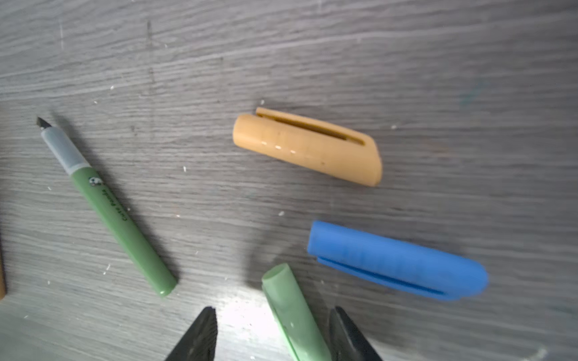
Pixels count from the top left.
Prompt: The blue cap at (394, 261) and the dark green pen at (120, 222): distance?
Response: 13.1 centimetres.

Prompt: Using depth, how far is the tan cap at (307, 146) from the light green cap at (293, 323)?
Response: 6.9 centimetres.

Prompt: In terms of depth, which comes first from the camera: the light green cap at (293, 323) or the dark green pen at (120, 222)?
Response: The light green cap.

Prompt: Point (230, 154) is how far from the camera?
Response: 10.5 centimetres.

